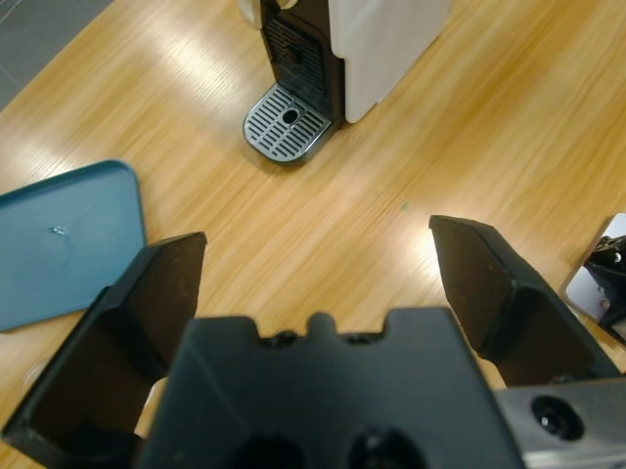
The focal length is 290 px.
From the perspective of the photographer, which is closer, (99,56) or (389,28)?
(389,28)

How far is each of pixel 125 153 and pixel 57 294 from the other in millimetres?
183

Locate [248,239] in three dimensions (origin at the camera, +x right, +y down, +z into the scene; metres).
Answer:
(-0.078, -0.015, 0.322)

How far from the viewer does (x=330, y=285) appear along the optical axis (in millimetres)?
304

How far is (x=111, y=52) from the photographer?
1.294 feet

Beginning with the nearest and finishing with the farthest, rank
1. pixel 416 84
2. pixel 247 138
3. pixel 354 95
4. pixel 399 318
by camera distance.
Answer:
1. pixel 399 318
2. pixel 354 95
3. pixel 247 138
4. pixel 416 84

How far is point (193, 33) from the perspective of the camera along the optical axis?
1.270 feet

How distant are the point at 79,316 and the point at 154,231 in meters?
0.12

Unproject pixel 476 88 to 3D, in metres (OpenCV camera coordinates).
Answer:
(0.182, -0.191, 0.334)

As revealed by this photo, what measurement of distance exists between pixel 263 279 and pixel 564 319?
0.27 meters

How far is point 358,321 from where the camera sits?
0.964ft

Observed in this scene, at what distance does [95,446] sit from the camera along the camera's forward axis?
0.06 metres

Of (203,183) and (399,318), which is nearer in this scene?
(399,318)

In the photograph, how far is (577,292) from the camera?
27.3cm

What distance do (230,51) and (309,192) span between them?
0.741 feet

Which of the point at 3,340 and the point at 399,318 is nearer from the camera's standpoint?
the point at 399,318

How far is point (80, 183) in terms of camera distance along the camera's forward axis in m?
0.35

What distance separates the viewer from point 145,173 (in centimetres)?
35.0

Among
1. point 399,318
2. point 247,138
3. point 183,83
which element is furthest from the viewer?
point 183,83

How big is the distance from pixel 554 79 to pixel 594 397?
1.393 ft

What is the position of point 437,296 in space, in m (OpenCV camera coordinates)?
(0.119, 0.044, 0.292)

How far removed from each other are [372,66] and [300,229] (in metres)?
0.17

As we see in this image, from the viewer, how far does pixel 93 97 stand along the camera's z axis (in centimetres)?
38.2
